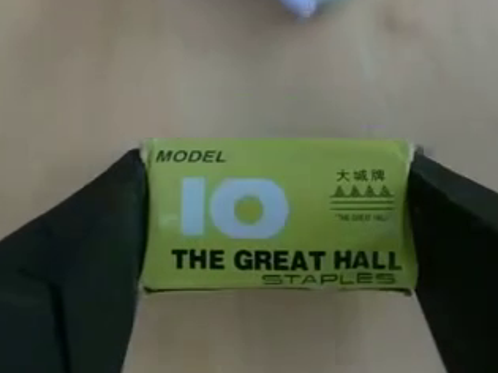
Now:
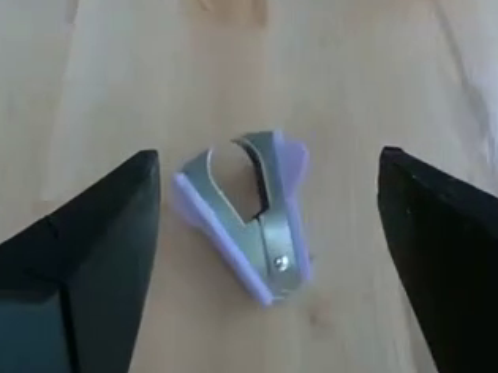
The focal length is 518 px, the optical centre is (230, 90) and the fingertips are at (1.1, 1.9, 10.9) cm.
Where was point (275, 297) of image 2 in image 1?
[322, 0]
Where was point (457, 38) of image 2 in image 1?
out of view
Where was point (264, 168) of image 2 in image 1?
out of view
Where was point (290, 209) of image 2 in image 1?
out of view
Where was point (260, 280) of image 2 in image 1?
out of view
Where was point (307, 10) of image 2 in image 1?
out of view
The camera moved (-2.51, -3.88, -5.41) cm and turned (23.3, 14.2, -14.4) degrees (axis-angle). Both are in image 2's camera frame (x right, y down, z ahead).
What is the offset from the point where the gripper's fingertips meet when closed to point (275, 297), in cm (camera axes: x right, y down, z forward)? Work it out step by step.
In image 1: (322, 0)
Lens distortion: small
Corrected for the turn = (322, 0) rotated by (-23.3, -14.2, 14.4) degrees = (185, 222)
Parallax in x = 185 - 275 = -90 px
Pixels from centre = 185 - 230 = -45 px
Depth = (focal length * move right - pixels from centre * move ahead) / parallax = (518 * (-2.51) - (-45) * (-5.41)) / (-90) = (-1300.18 - 243.45) / (-90) = -1543.63 / (-90) = 17.2 cm
Right of the camera = (x - centre x) * depth / focal length = (275 - 230) * 17.2 / 518 = 1.5 cm
Down from the camera = (y - centre y) * depth / focal length = (297 - 90) * 17.2 / 518 = 6.9 cm
From the fingertips = (right, down, depth) - fingertips = (1.5, 6.9, 17.2) - (1.1, 1.9, 10.9) = (0.4, 5.0, 6.3) cm
Between the fingers? no
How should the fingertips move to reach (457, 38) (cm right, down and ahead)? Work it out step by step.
In image 1: out of view, so can't triangulate
Estimated depth ≈ 27.4 cm
Right of the camera = (x - centre x) * depth / focal length = (457 - 230) * 27.4 / 518 = 12.0 cm
Down from the camera = (y - centre y) * depth / focal length = (38 - 90) * 27.4 / 518 = -2.8 cm
From the fingertips = (right, down, depth) - fingertips = (12.0, -2.8, 27.4) - (1.1, 1.9, 10.9) = (10.9, -4.7, 16.5) cm
Between the fingers? no
